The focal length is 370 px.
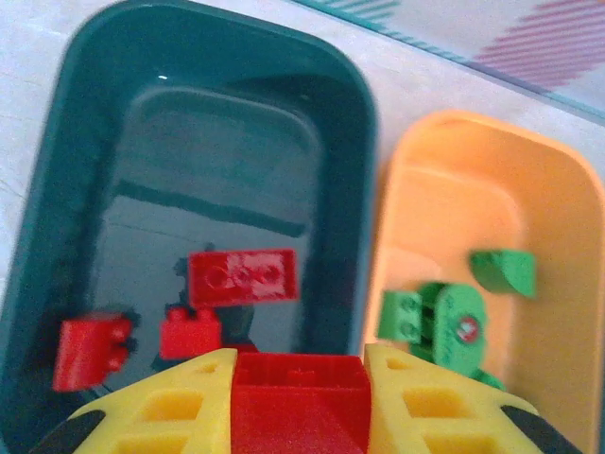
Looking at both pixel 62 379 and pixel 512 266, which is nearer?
pixel 62 379

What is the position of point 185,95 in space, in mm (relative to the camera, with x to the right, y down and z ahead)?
(-73, -88, 243)

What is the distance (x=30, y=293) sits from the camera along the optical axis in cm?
16.9

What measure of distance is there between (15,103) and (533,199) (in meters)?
0.364

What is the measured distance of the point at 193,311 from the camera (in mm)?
233

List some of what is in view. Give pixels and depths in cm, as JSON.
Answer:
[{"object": "red brick", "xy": [301, 416], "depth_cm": 7.2}]

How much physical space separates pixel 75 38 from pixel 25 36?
90 mm

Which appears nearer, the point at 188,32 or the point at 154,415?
the point at 154,415

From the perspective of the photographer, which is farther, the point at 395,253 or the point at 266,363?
the point at 395,253

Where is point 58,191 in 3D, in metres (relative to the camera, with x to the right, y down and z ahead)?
(-0.117, -0.018, 0.181)

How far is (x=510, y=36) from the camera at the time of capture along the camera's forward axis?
0.296 meters

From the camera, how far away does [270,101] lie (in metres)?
0.253

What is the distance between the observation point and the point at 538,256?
0.925 feet

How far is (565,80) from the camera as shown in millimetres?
332

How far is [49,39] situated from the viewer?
0.768 ft

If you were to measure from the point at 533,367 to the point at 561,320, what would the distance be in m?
0.040

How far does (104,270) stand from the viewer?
224 millimetres

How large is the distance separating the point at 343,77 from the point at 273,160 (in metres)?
0.074
